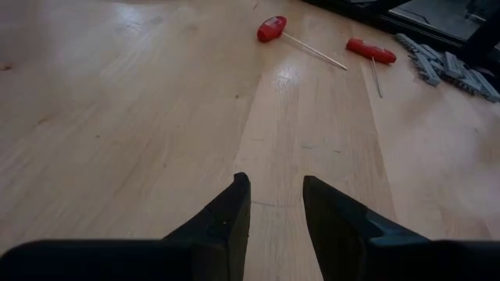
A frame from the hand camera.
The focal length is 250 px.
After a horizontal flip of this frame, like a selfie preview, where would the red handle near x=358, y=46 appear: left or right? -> left
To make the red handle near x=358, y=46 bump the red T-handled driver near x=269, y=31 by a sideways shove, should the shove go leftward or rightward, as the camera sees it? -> leftward
